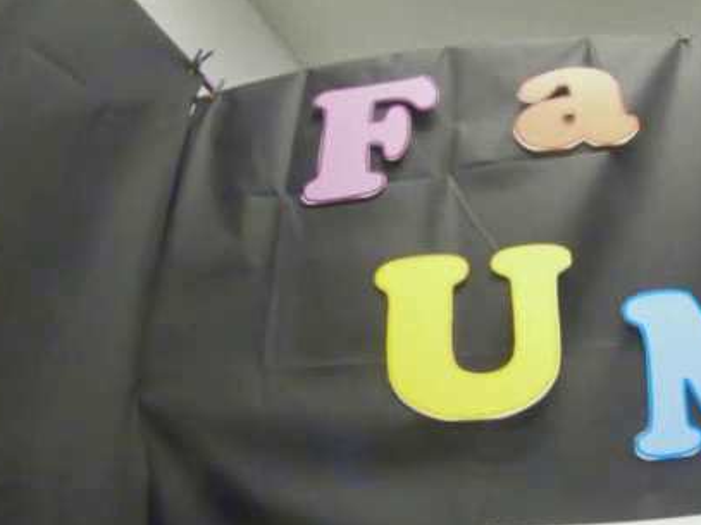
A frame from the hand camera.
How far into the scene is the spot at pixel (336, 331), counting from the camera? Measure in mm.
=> That's 988 mm.
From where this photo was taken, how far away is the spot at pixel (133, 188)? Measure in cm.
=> Looks like 113.5 cm.
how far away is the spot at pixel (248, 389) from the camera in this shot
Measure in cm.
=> Roughly 97.8 cm.
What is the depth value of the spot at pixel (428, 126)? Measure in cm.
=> 116.3 cm.
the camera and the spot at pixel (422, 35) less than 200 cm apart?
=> no
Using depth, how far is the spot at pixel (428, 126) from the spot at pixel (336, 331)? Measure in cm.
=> Around 53.6 cm, point to point.
